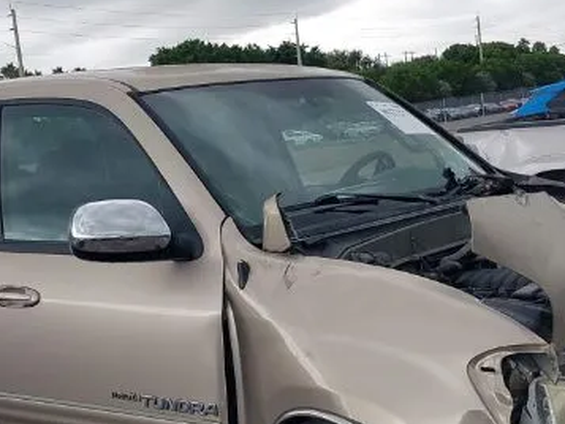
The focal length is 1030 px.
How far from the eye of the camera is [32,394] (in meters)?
3.54

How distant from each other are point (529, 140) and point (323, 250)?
17.6 ft

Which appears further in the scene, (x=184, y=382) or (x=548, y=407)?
(x=184, y=382)

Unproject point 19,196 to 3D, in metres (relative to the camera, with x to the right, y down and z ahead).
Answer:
(-0.97, -0.05, 3.79)

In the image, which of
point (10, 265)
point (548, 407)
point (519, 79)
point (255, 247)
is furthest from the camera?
point (519, 79)

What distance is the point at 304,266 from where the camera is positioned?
2.94 metres

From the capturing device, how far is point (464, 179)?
4.08 metres

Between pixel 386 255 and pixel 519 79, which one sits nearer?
pixel 386 255

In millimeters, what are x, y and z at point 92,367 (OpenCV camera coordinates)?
(-624, 511, 3340)

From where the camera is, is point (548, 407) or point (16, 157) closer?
point (548, 407)

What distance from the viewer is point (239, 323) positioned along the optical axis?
3000 millimetres

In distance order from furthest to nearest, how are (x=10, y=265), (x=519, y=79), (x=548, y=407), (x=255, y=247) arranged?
(x=519, y=79), (x=10, y=265), (x=255, y=247), (x=548, y=407)

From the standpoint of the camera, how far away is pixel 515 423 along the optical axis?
2433mm

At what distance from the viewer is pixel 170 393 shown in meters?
3.16

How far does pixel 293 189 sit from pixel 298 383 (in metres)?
0.92

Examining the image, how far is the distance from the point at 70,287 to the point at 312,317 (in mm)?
994

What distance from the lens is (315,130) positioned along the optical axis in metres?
3.91

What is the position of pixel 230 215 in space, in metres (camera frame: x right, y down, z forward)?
(-0.16, 0.01, 3.21)

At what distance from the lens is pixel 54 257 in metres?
3.55

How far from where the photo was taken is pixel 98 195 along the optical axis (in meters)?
3.59

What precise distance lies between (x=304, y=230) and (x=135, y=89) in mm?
842

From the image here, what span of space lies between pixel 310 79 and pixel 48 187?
1165 mm

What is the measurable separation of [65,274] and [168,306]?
19.5 inches
